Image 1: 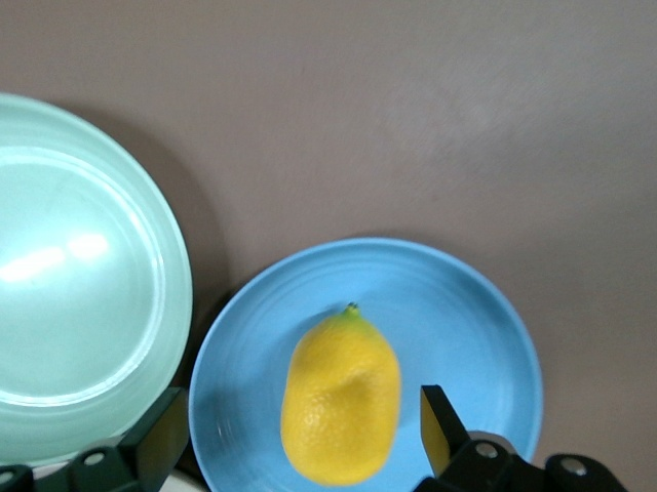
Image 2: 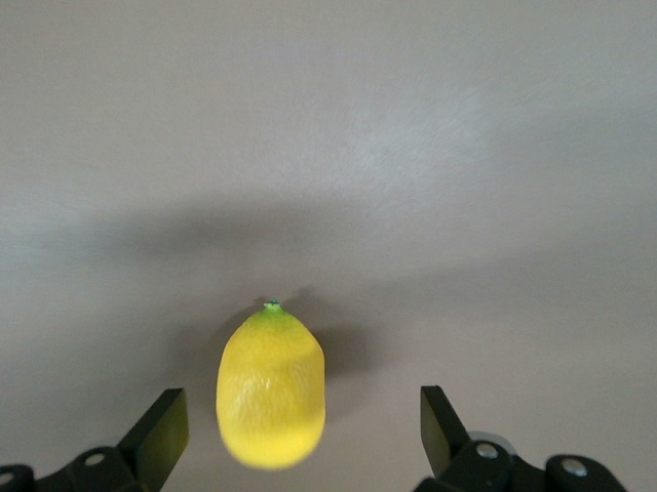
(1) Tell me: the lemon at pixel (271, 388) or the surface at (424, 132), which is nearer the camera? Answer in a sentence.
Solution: The lemon at pixel (271, 388) is closest.
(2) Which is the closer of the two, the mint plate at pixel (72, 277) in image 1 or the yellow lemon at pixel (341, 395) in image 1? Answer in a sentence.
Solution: The yellow lemon is closer to the camera.
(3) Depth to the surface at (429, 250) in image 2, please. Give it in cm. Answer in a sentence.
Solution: It's roughly 25.1 cm from the lens.
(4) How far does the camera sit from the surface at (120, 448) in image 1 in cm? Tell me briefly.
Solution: 11.1 cm.
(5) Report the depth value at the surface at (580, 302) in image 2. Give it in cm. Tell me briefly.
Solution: About 26.2 cm from the camera.
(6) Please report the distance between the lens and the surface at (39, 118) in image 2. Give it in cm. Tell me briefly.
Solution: 22.8 cm or so.
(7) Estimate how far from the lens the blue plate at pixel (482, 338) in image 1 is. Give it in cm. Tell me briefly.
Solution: Approximately 22.6 cm.
